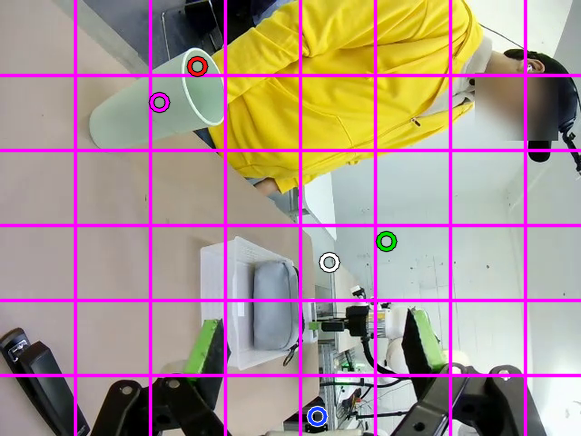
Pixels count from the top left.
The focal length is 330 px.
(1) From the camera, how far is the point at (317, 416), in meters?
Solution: 1.84
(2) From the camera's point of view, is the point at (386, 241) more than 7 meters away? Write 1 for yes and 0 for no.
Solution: 0
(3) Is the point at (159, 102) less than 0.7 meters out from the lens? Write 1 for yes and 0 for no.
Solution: 1
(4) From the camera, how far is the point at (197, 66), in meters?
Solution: 0.33
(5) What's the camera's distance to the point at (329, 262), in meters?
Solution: 2.00
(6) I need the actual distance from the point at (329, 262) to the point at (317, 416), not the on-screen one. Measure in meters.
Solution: 1.00
